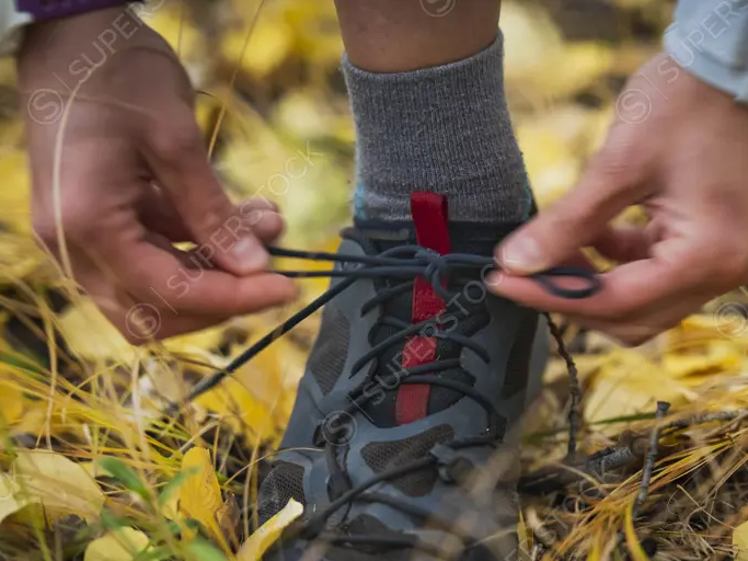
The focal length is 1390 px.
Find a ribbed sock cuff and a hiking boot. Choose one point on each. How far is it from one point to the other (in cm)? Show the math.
Ribbed sock cuff: at (437, 140), depth ≈ 61.9 cm
Hiking boot: at (407, 428), depth ≈ 60.3 cm
Offset in the image plane ≈ 12.8 cm
Depth offset = 61.9 − 60.3 = 1.6 cm
Total distance = √(offset in the image plane² + depth offset²) = √(12.8² + 1.6²) = 12.9 cm
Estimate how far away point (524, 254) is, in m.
0.564
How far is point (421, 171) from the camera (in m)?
0.624
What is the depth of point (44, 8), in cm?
54.8
